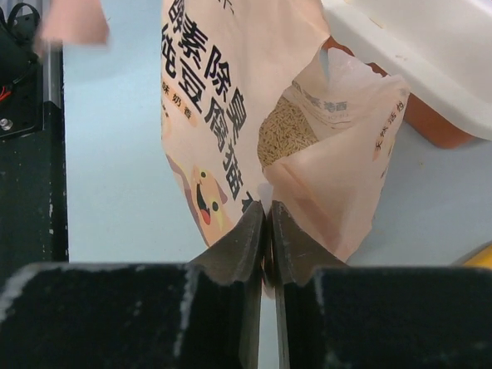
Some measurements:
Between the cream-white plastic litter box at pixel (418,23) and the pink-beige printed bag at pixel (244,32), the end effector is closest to the pink-beige printed bag.
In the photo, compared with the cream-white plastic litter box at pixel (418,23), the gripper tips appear lower.
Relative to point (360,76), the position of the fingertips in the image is lower.
